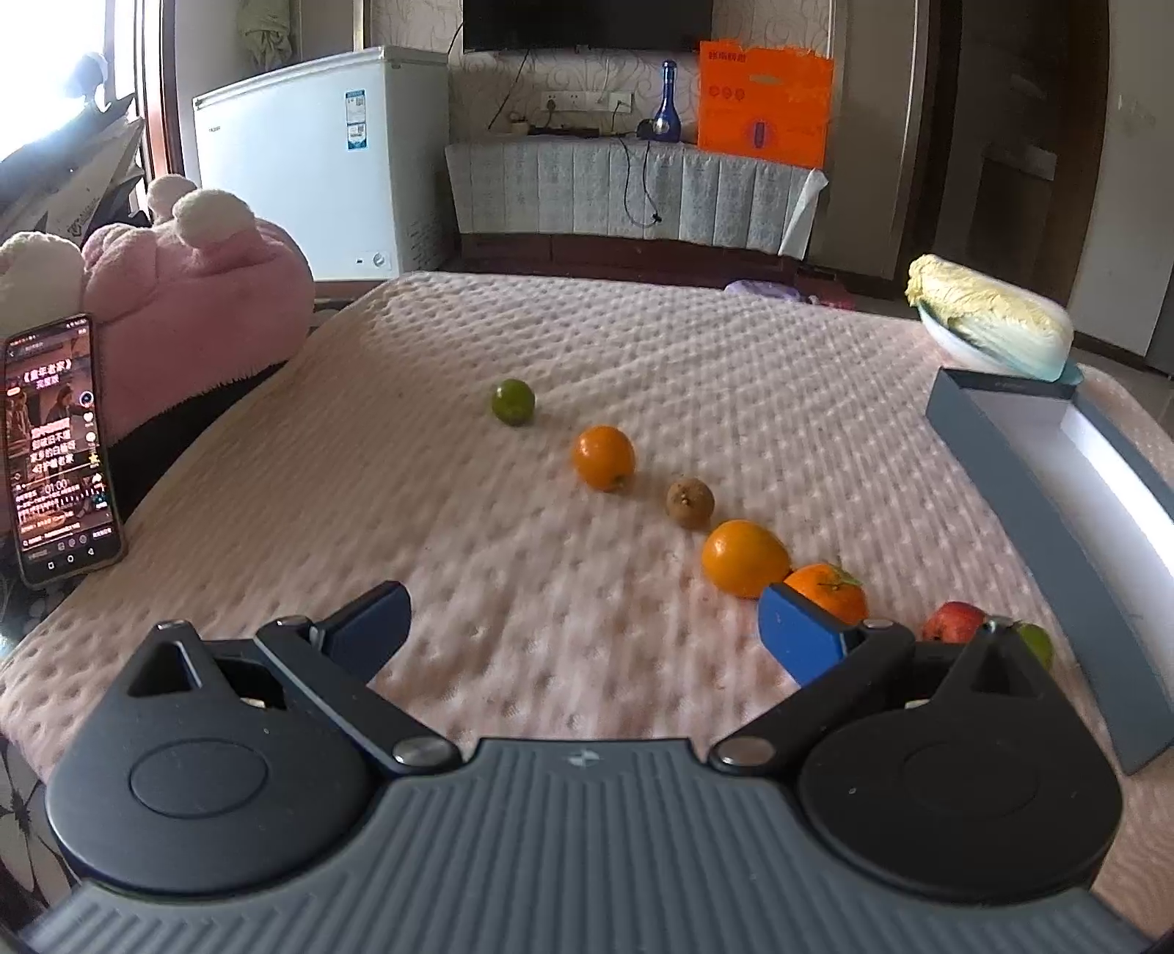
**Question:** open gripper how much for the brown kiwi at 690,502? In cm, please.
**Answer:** 2.4

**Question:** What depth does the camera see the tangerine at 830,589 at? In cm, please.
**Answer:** 19.5

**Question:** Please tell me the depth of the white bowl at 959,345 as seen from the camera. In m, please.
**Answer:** 0.405

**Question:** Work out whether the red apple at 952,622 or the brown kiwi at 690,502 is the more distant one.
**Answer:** brown kiwi

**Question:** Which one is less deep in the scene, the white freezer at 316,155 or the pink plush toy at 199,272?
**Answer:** pink plush toy

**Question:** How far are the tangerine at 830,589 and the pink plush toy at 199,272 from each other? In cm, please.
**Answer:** 41.4

